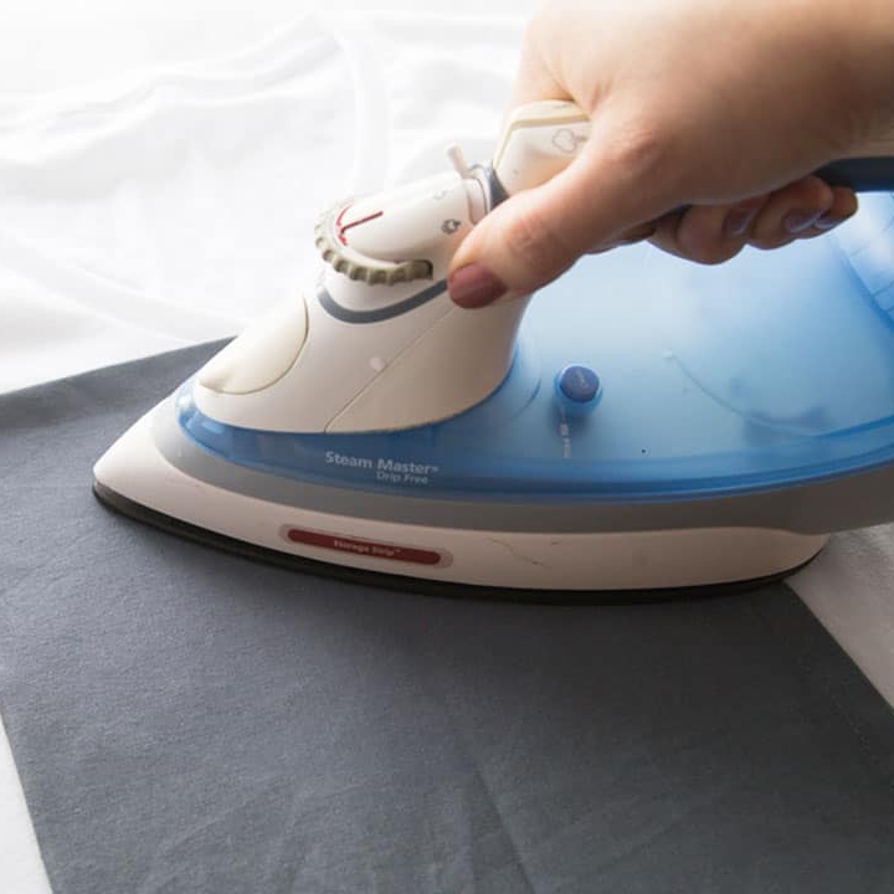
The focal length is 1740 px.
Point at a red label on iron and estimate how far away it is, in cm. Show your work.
Position in the image: (363, 546)
Edge pixels: (287, 534), (440, 560)
Size in pixels = √((440 - 287)² + (560 - 534)²) = 155 px
Real size ≈ 4.7 cm
Depth = focal length · real size / size in pixels = 1740 · 4.7 / 155 = 52.8 cm
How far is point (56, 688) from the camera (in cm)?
50.6
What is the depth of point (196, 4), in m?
0.71
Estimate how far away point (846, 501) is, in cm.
52.0
